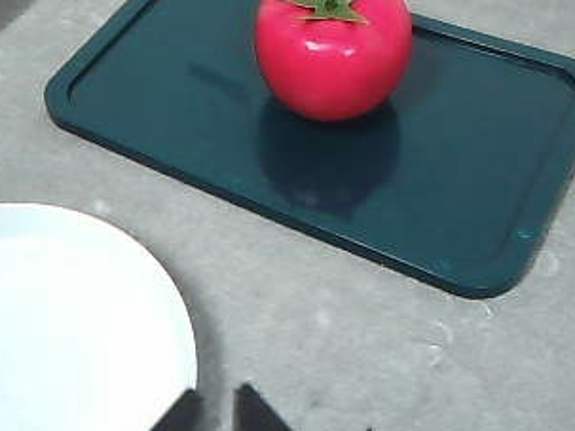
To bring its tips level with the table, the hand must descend 21.5 cm.
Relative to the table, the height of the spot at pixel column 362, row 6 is 6.7 cm.
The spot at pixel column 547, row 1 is 0.0 cm above the table.
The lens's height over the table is 33.0 cm.
